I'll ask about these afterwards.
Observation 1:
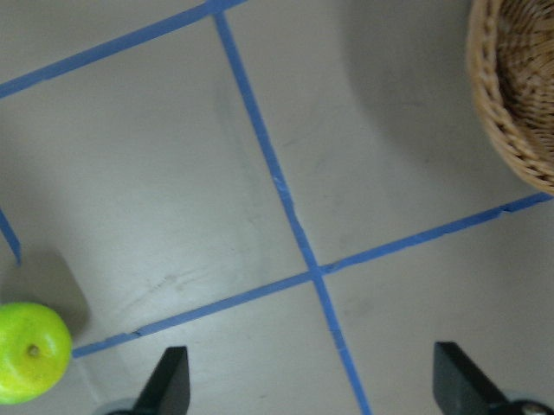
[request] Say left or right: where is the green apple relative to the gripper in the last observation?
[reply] left
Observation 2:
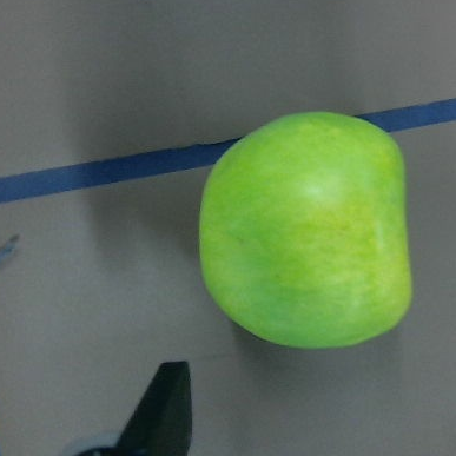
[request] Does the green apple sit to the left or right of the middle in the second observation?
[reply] right
